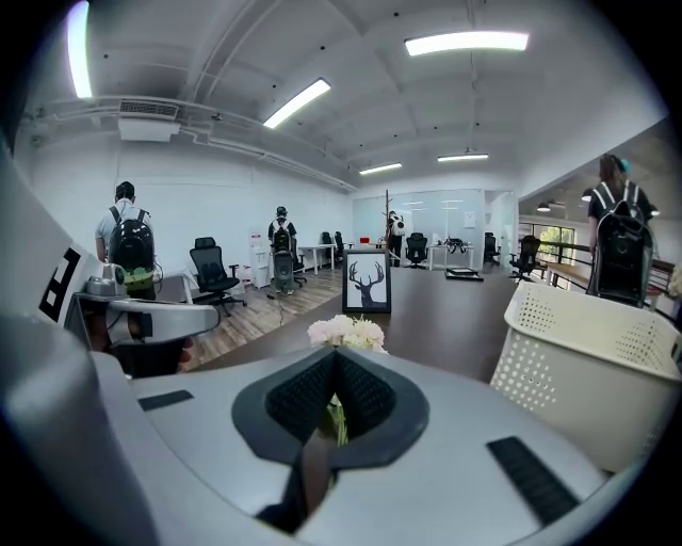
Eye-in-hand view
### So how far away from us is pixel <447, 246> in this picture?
roughly 3251mm

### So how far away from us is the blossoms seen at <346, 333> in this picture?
roughly 246mm

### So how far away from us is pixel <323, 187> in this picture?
roughly 4984mm

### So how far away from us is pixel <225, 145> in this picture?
roughly 2193mm

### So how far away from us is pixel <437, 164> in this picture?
roughly 3806mm

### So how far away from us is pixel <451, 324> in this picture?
roughly 374mm

